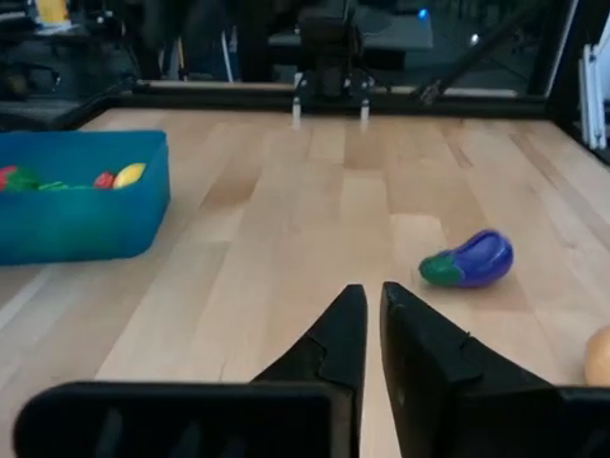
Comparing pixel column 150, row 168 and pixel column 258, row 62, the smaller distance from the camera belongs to pixel column 150, row 168.
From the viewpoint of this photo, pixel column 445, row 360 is 64mm away.
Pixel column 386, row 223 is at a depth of 379mm.
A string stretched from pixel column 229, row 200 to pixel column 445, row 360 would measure 374mm.
